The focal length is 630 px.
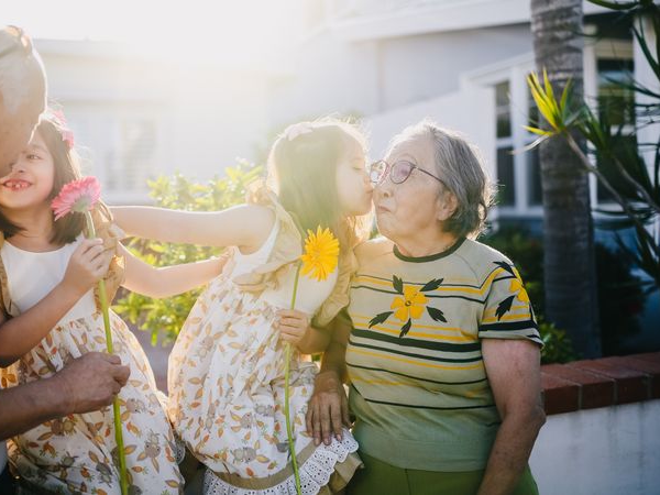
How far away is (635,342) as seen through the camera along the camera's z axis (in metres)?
5.90

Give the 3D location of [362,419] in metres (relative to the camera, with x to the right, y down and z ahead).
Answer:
(0.11, 0.60, 2.20)

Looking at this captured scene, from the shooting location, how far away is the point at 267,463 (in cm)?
198

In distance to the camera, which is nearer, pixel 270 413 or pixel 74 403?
pixel 74 403

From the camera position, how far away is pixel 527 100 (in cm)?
931

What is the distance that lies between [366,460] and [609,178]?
10.3 feet

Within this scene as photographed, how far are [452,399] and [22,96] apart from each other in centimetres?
153

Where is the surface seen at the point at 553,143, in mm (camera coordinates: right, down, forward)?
(1448, -673, 4108)

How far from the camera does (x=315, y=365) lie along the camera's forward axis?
2349 millimetres

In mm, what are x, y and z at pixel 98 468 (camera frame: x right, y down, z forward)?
(-696, 663, 1866)

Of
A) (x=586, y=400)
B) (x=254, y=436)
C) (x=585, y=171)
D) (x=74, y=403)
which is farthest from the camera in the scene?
(x=585, y=171)

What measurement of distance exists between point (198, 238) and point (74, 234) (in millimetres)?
398

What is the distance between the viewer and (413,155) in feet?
7.18

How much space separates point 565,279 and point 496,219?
594 cm

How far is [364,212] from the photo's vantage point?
2349mm

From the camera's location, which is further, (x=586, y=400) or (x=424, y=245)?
(x=586, y=400)

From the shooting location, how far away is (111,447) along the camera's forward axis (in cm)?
192

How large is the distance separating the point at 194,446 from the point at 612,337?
15.0 ft

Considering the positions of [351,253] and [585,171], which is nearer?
[351,253]

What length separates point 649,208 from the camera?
13.2 feet

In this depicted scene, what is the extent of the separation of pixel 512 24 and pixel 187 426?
9.99 metres

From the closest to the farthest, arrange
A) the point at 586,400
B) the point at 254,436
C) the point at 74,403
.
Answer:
the point at 74,403 → the point at 254,436 → the point at 586,400

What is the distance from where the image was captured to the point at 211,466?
205 cm
